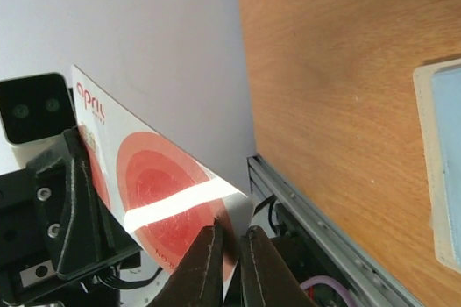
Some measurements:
jaw tips to the white credit card at (x=157, y=190) forward along the gripper's pointing direction	1.8 cm
vertical error from the gripper axis to the white credit card at (x=157, y=190), wrist view	Up 0.4 cm
the white credit card at (x=157, y=190) lateral side vs the fingertips	Left
